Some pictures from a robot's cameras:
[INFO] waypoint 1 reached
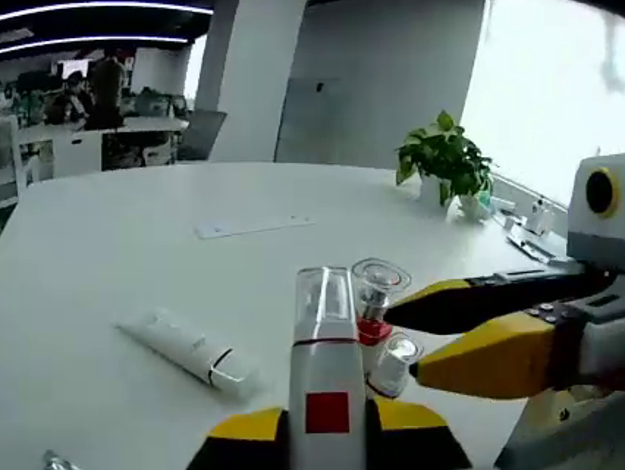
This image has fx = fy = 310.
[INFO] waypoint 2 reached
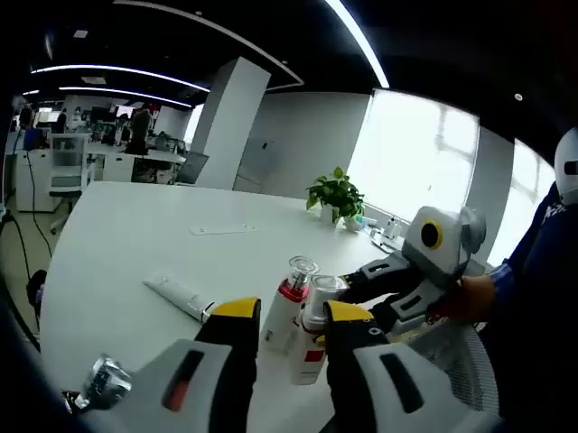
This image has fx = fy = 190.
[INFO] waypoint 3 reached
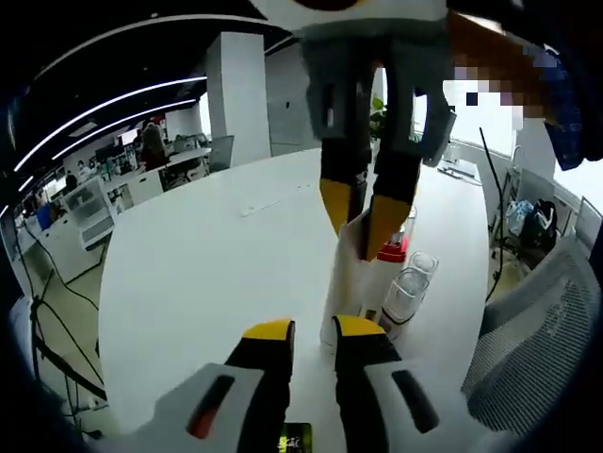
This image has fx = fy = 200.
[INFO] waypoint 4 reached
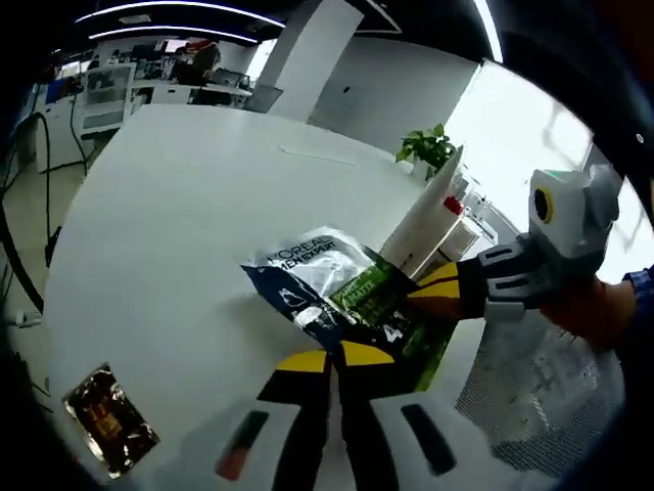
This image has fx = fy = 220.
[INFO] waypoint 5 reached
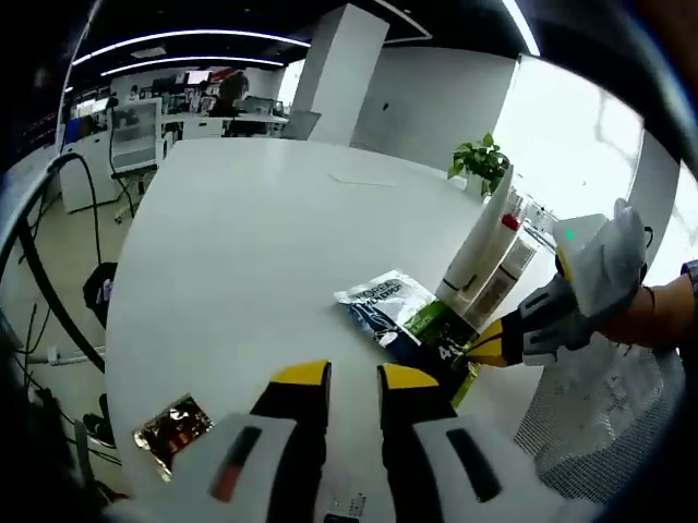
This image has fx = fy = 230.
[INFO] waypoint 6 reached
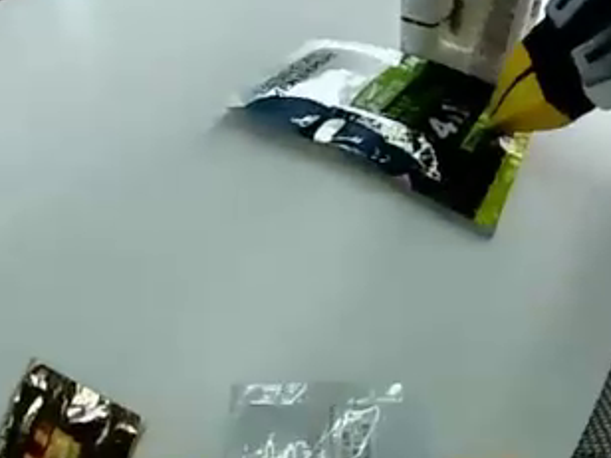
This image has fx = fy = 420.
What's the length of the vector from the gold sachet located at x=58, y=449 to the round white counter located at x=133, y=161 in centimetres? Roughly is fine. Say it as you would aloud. fifteen centimetres
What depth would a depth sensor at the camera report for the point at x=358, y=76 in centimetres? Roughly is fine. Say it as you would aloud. twenty-four centimetres
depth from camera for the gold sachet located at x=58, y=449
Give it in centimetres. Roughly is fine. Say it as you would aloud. twelve centimetres
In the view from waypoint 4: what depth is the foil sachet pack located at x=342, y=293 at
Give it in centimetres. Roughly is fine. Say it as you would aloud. fifteen centimetres
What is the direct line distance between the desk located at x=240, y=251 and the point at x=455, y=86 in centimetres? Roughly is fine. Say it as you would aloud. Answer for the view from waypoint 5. three hundred forty-six centimetres
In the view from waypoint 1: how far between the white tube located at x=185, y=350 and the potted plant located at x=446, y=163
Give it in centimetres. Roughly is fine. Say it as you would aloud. one hundred seven centimetres
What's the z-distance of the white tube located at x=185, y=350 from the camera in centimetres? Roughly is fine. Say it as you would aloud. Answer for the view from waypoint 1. twenty-eight centimetres
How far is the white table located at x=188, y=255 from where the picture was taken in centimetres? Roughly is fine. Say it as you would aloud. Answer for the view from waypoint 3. thirty-eight centimetres
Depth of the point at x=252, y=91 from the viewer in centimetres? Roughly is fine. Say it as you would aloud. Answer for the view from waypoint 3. two hundred forty-four centimetres
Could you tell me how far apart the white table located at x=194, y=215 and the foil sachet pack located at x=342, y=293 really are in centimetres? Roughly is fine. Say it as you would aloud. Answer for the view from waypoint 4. nineteen centimetres
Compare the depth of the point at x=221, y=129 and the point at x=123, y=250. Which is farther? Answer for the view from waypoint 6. the point at x=221, y=129
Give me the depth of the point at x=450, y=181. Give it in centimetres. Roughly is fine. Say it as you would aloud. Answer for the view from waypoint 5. one hundred twenty-nine centimetres
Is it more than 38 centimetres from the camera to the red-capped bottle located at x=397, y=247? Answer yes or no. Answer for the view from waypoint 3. no
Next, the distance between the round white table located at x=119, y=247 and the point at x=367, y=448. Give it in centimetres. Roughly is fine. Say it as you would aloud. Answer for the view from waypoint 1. fifty-four centimetres
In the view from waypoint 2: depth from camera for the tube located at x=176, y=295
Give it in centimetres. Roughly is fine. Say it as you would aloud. twenty-seven centimetres
